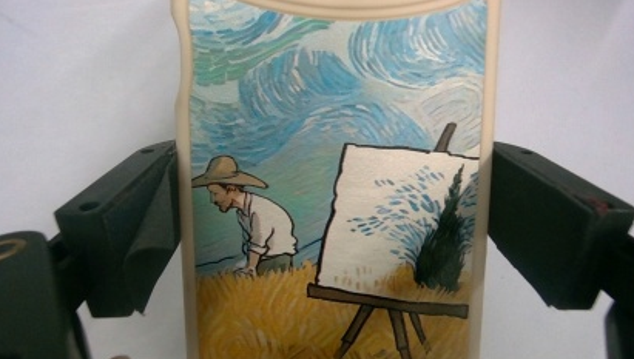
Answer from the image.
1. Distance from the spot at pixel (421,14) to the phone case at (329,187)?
47 mm
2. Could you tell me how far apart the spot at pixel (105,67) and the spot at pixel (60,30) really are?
26 mm
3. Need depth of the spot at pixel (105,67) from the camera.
142 mm
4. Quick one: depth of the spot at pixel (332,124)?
80 mm
